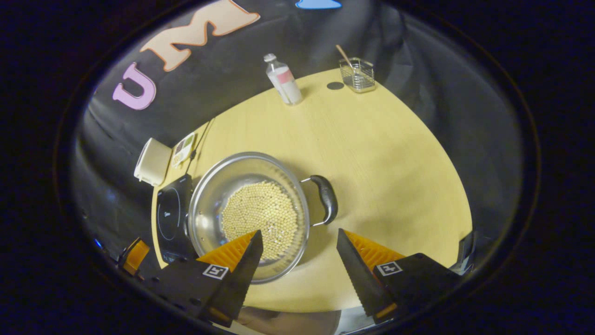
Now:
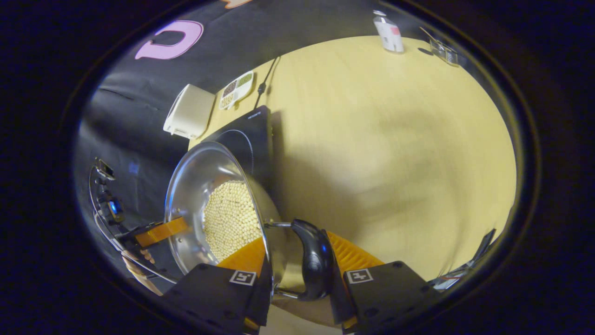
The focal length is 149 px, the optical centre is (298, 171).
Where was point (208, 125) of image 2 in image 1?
[165, 177]
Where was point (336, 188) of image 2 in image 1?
[221, 234]
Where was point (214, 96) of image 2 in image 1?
[170, 150]
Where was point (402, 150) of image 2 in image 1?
[260, 209]
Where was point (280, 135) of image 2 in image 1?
hidden
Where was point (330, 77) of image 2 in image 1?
[232, 145]
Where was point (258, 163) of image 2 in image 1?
[182, 214]
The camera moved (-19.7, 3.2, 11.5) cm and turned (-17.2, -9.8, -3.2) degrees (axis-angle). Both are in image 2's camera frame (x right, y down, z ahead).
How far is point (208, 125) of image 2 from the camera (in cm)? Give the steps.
Same point in image 1: (165, 177)
Lens distortion: too large to triangulate
Depth by eye ≈ 47.9 cm
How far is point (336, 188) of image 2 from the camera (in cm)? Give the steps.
Same point in image 1: (221, 234)
Lens distortion: too large to triangulate
Depth by eye ≈ 24.2 cm
